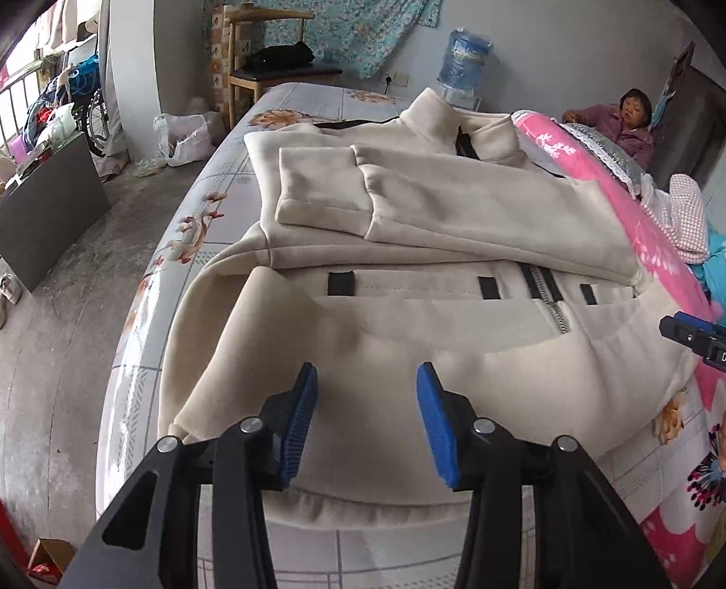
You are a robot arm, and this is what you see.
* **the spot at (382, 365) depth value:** 5.5 inches
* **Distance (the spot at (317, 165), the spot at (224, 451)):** 8.4 inches
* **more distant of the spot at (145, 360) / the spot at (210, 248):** The spot at (210, 248)
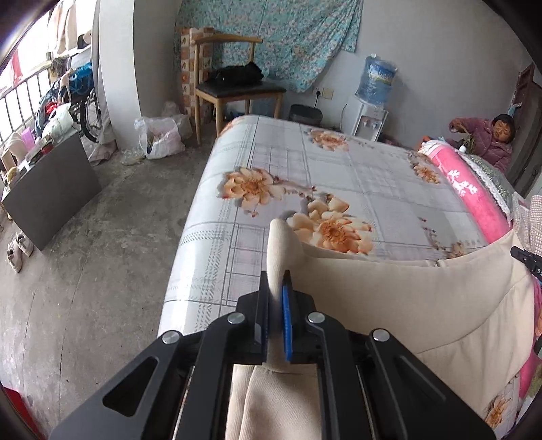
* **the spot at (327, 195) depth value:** 11.7 inches
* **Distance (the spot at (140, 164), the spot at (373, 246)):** 51.0 inches
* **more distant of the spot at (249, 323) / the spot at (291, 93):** The spot at (291, 93)
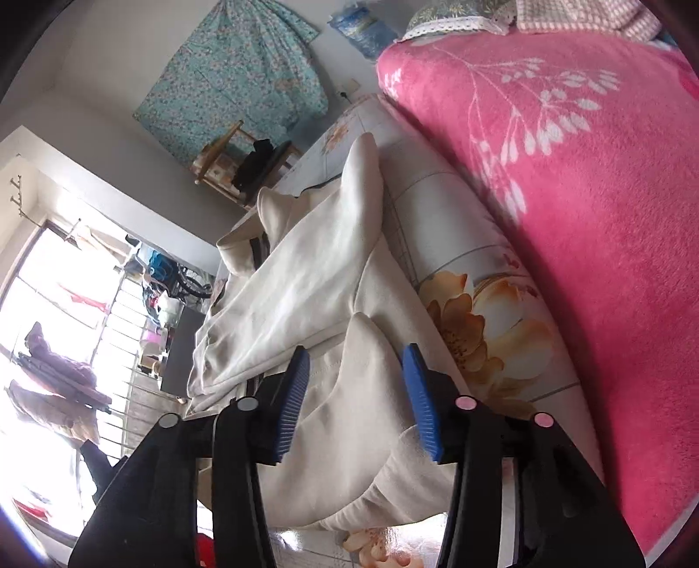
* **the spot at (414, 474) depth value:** 4.2 inches
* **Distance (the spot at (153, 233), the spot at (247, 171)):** 34.1 inches
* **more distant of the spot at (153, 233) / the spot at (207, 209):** The spot at (207, 209)
